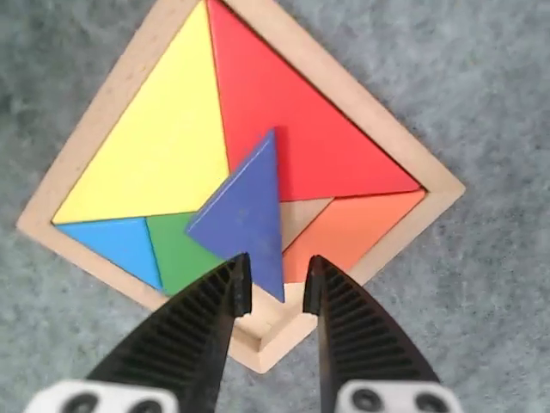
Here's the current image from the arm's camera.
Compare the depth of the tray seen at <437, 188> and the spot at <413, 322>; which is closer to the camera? The tray seen at <437, 188>
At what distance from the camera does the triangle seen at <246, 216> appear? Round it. 0.15 m
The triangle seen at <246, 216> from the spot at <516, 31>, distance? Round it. 0.11 m
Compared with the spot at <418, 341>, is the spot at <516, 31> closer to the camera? Yep
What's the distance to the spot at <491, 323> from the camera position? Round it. 0.18 m
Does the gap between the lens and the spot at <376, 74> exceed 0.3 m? Nope
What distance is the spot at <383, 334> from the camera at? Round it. 0.09 m
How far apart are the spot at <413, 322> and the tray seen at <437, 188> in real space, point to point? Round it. 0.07 m
